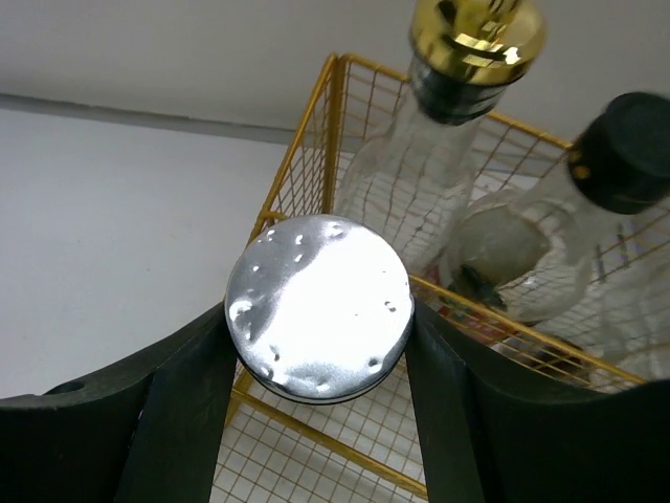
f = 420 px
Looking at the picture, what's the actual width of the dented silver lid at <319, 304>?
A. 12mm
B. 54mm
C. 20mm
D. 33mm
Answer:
B. 54mm
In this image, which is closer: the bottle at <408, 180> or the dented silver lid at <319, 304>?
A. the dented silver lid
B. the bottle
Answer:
A. the dented silver lid
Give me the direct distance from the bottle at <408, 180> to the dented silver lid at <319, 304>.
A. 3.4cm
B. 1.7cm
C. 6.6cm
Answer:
C. 6.6cm
